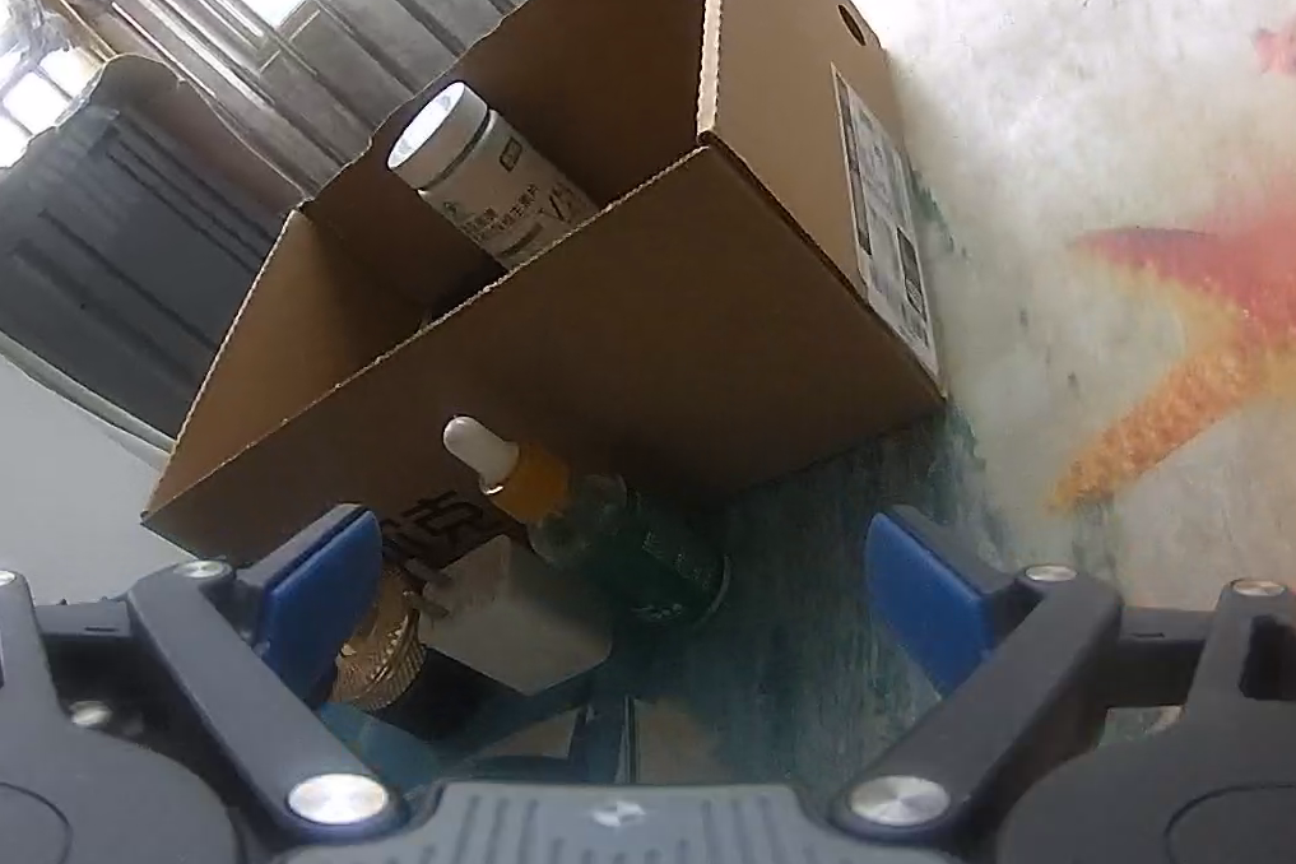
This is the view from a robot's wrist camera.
In the real world, how wide is the dropper bottle seen at (595, 529)? Use centimetres.
Around 3.0 cm

how far apart the cardboard box seen at (702, 344) and the dropper bottle seen at (595, 529)
Use centimetres.
Around 5.8 cm

Can you tell me which is farther away, the dropper bottle seen at (595, 529) or the white bottle seen at (461, 154)?
The white bottle

Say the depth of the cardboard box seen at (702, 344). Use centimetres.
Around 25.1 cm

